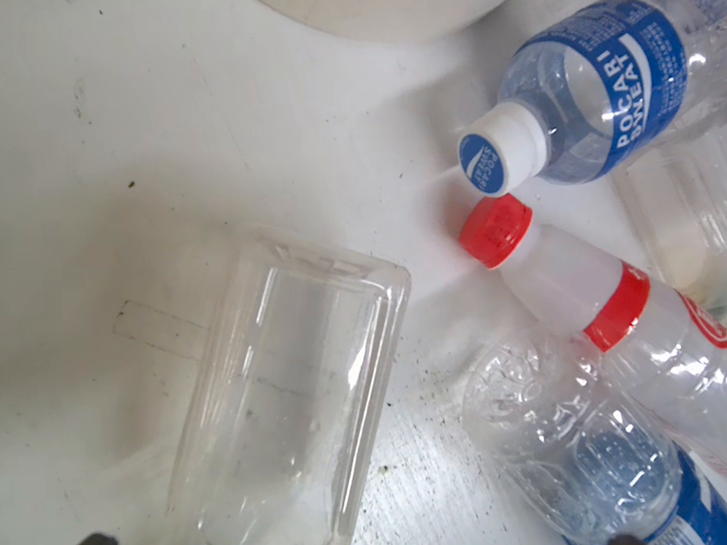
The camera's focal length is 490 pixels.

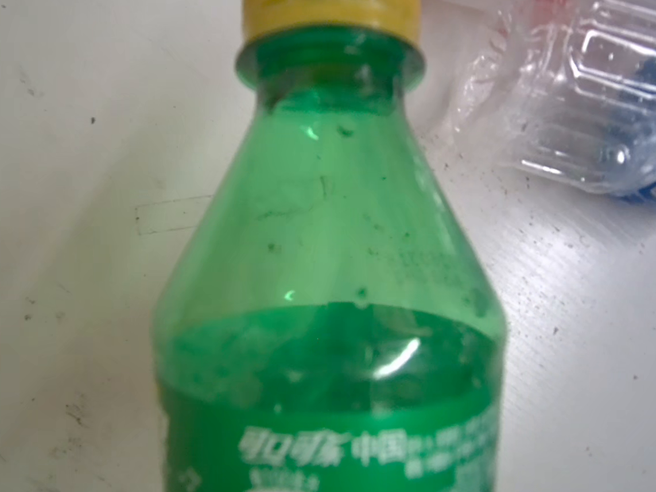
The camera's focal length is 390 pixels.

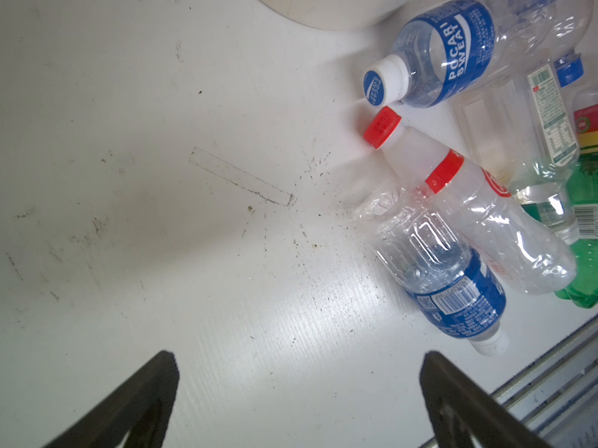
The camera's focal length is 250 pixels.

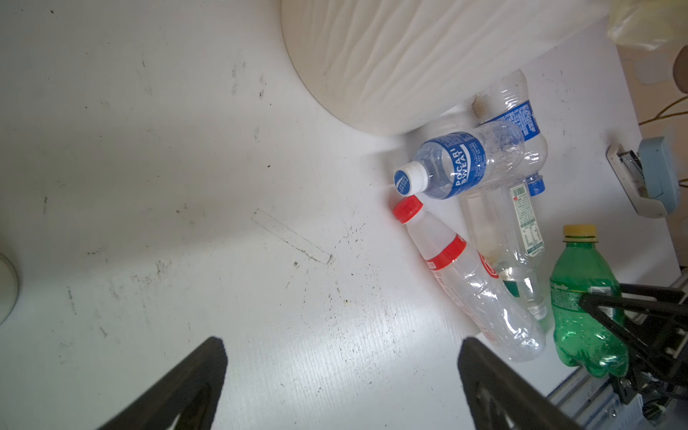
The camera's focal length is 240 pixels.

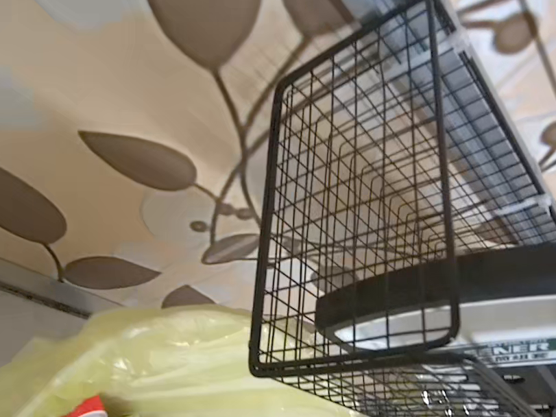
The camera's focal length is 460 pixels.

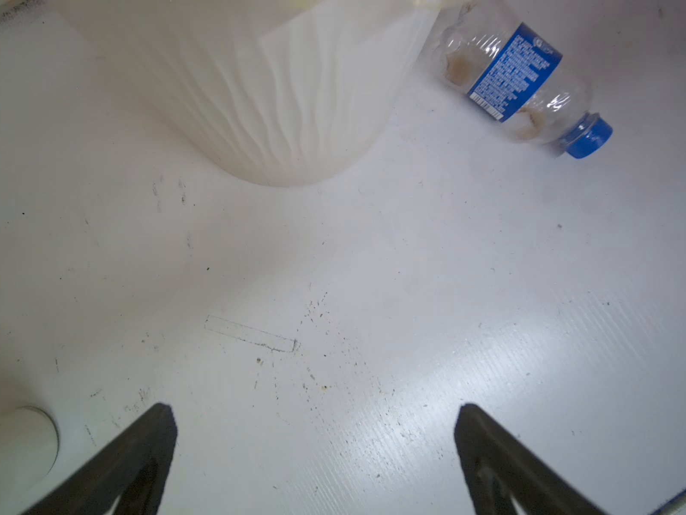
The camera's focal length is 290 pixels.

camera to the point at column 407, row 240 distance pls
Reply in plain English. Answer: From where the picture was taken, the point at column 407, row 240 is about 27.0 centimetres away.
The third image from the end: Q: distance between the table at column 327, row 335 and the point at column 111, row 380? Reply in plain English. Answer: The vector from the table at column 327, row 335 to the point at column 111, row 380 has a length of 16.3 centimetres.
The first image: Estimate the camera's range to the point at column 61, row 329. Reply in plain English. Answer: The depth of the point at column 61, row 329 is 16.9 centimetres.
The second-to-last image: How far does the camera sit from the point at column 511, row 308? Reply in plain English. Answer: Seen from the camera, the point at column 511, row 308 lies at a depth of 17.7 centimetres.
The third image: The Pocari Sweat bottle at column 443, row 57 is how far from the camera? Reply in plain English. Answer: The camera is separated from the Pocari Sweat bottle at column 443, row 57 by 17.5 centimetres.
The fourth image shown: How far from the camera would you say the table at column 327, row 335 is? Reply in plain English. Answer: The distance from the camera to the table at column 327, row 335 is 23.2 centimetres.
